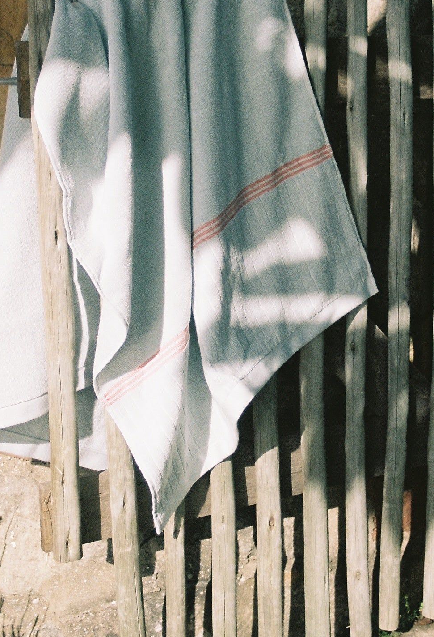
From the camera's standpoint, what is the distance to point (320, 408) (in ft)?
7.04

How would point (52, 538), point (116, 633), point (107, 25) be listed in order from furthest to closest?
point (116, 633) → point (52, 538) → point (107, 25)

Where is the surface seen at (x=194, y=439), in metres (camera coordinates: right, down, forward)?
(-0.05, 0.29, 1.96)

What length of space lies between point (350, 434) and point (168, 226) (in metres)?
0.78

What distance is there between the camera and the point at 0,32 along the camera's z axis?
2.13m

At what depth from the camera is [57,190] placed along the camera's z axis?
1.82 metres

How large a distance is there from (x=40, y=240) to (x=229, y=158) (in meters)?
0.47

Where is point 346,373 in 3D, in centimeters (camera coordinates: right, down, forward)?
(34, 14, 214)

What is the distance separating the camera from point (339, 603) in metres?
2.63

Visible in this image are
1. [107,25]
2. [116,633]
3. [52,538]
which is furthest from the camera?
[116,633]

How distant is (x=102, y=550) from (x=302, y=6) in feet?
5.36

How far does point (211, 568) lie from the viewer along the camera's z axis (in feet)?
8.01

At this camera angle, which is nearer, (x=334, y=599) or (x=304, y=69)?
(x=304, y=69)

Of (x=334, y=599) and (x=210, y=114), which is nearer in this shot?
(x=210, y=114)

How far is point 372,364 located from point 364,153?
1.87ft

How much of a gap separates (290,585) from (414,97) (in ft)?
4.95

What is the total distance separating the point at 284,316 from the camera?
1.98 metres

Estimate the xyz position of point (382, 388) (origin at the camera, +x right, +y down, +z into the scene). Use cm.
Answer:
(45, 19, 223)

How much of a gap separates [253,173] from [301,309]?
35 centimetres

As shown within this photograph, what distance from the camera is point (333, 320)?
204cm

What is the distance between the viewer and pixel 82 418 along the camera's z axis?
206 centimetres

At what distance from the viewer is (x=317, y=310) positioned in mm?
2013

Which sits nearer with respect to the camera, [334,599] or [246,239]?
[246,239]
